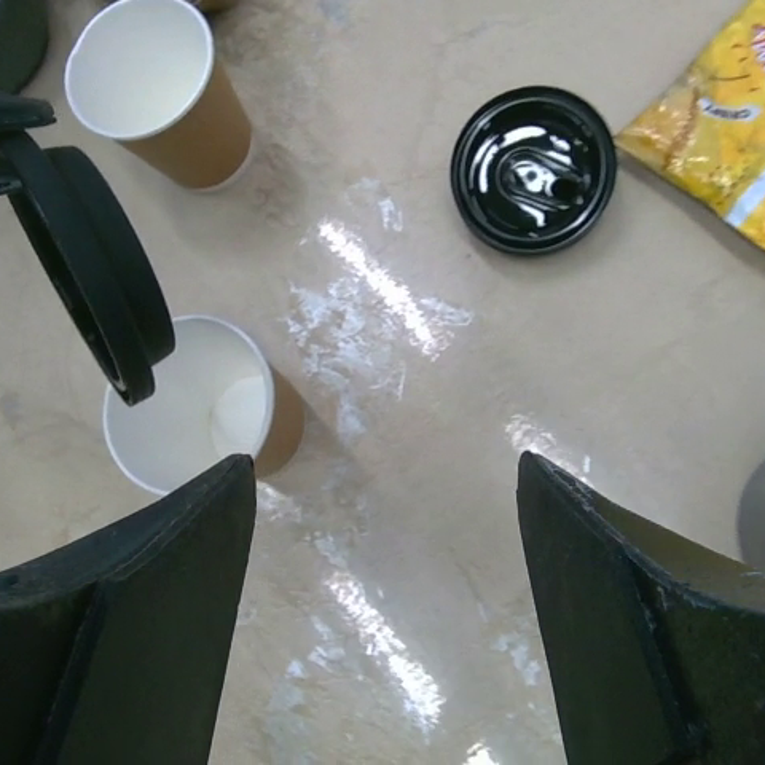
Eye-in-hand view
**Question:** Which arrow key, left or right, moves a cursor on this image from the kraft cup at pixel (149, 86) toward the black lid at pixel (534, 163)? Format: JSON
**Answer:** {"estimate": "right"}

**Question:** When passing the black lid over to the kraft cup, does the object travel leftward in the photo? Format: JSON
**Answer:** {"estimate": "yes"}

